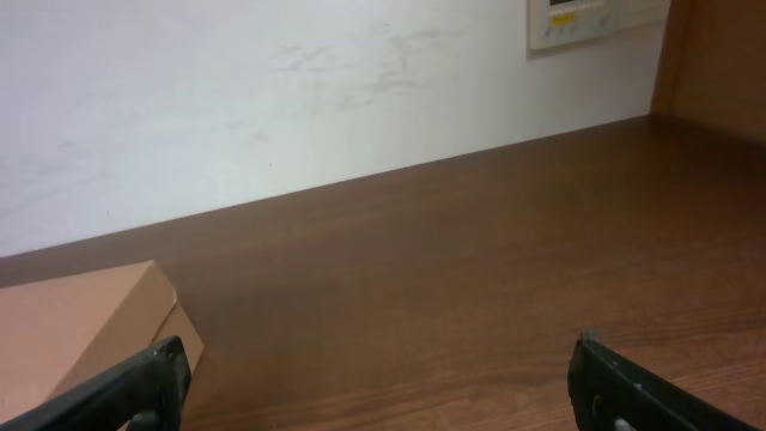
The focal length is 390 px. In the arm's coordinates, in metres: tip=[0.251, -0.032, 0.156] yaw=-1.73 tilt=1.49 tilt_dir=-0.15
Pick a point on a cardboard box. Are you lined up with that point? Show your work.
Cardboard box: pixel (80, 319)
Going straight down, the gripper lands: below the picture
Error right in the picture ≈ -0.208 m
Error up in the picture ≈ 0.117 m
Picture right, in the arm's axes = (cos(yaw), sin(yaw)) = (cos(-1.73), sin(-1.73)) = (-0.159, -0.987)
Picture up, in the arm's axes = (-sin(yaw), cos(yaw)) = (0.987, -0.159)
Move = error right × picture right + error up × picture up = -0.208 × (-0.159, -0.987) + 0.117 × (0.987, -0.159) = (0.149, 0.187) m
New position = tip + move = (0.251, -0.032) + (0.149, 0.187) = (0.400, 0.155) m
Distance to move = √(0.149² + 0.187²) = 0.239 m
Lined up (within 0.02 m)? 0.239 ≥ 0.02, so no
